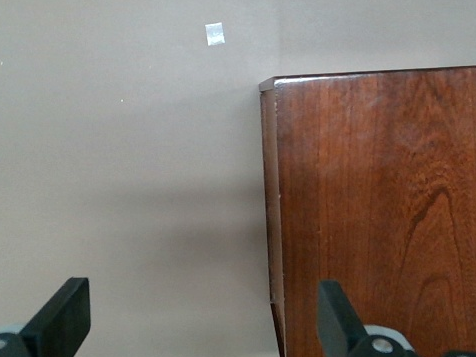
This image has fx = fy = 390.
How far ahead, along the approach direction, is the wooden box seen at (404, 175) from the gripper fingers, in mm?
204 millimeters
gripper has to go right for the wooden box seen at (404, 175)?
yes
